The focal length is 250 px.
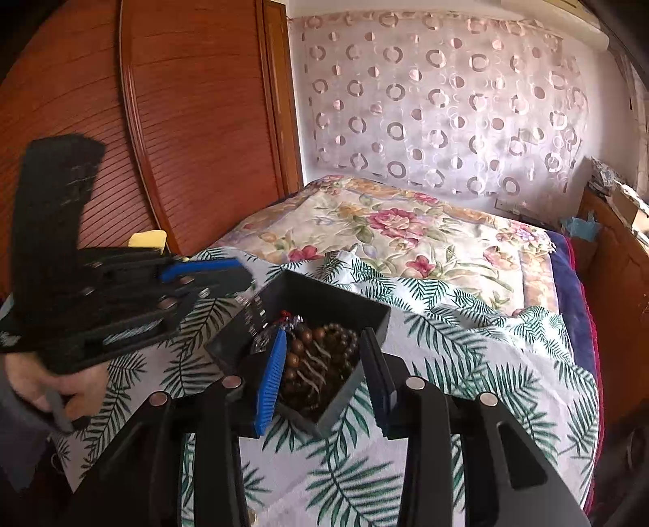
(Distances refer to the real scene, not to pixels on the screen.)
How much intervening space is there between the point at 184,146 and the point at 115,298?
3.055 ft

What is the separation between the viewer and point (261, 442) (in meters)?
0.183

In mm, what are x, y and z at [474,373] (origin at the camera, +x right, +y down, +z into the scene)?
(158, 104, 211)

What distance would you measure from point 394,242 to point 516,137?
140.4 cm

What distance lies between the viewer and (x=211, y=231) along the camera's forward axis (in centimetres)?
100.5

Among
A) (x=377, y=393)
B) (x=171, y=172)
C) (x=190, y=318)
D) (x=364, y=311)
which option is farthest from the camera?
(x=171, y=172)

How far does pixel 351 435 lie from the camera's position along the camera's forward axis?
0.184m

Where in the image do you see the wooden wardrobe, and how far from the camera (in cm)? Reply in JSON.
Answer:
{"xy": [162, 122], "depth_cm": 62.6}

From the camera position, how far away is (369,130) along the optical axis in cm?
174.7

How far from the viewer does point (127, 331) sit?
81 mm

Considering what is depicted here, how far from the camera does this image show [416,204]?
3.804ft

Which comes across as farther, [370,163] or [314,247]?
[370,163]

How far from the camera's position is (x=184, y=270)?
14.2cm

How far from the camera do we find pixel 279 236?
36.13 inches

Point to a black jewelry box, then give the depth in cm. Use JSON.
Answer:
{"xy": [308, 296], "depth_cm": 27.2}

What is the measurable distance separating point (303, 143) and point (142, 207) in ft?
5.773

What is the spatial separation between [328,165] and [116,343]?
2.293 meters

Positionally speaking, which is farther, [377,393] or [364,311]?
[364,311]

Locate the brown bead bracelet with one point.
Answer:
(312, 357)

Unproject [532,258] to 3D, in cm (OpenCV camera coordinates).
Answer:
(86.3, -6.2, 76.4)
